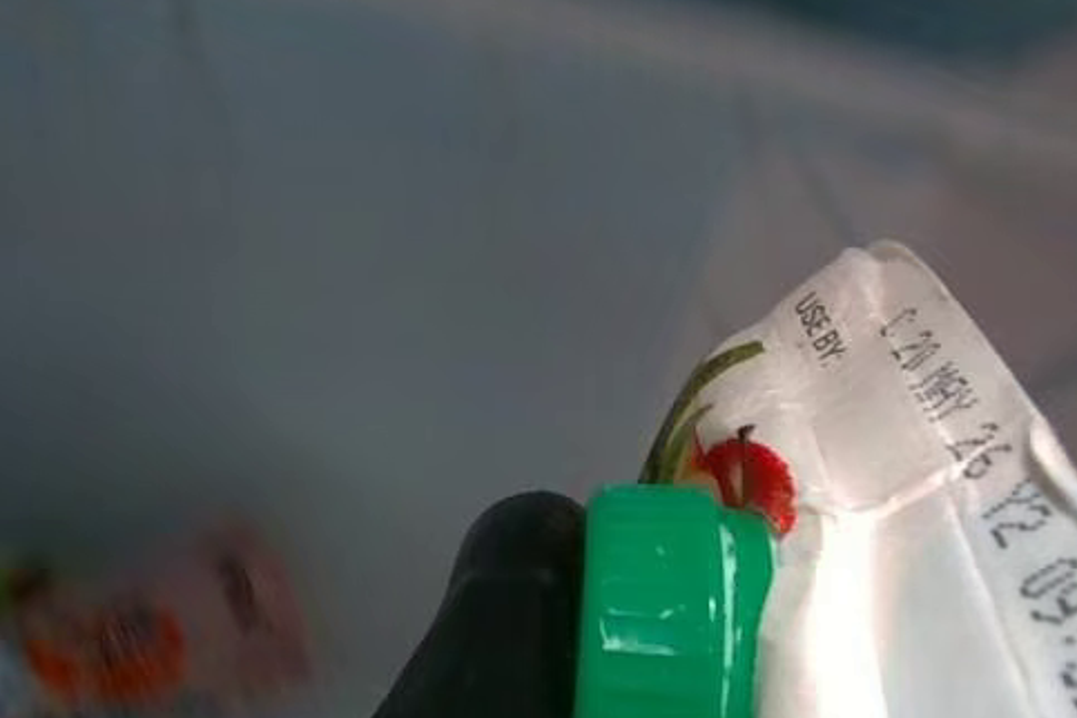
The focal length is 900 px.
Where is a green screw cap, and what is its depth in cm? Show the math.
Position in the image: (670, 665)
Opposite edges: (575, 677), (755, 689)
Apparent size = √((755 - 575)² + (689 - 677)²) = 180 px
True size ≈ 1.3 cm
Distance = focal length × true size / apparent size = 900 × 1.3 / 180 = 6.5 cm
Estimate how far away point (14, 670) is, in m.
0.169
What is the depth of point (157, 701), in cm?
19.2
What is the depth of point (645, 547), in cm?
6.7
